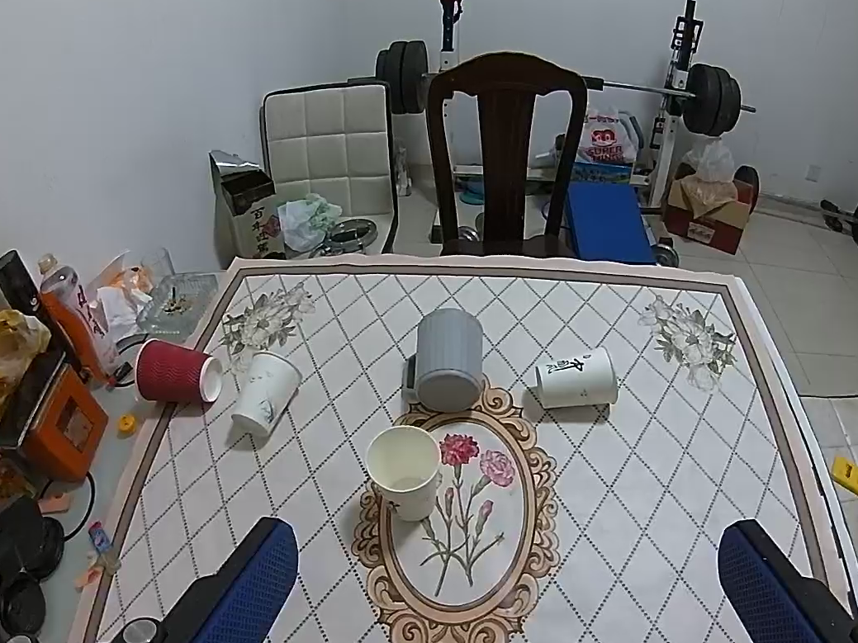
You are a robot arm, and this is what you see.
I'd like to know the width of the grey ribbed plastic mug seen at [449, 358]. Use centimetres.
I'd estimate 8.3 cm.
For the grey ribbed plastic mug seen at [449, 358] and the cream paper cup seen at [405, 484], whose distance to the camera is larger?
The grey ribbed plastic mug.
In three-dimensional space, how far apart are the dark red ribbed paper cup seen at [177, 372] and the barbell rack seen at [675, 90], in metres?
Best guess: 2.068 m.
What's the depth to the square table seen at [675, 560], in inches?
Depth: 19.4 in.
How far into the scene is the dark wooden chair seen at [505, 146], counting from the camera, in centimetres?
Maybe 124.0 cm.
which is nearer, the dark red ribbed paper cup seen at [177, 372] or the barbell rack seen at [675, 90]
The dark red ribbed paper cup, I think.
